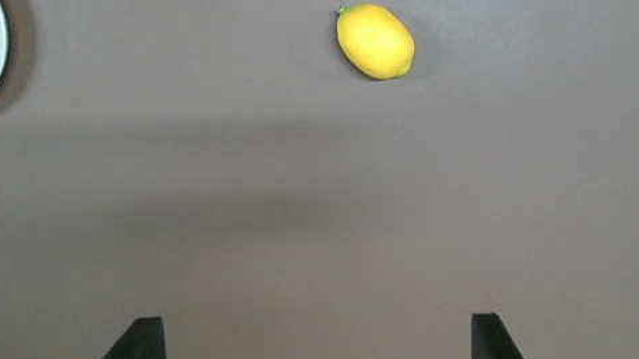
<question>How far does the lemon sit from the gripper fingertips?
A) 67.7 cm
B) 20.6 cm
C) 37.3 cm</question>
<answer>C</answer>
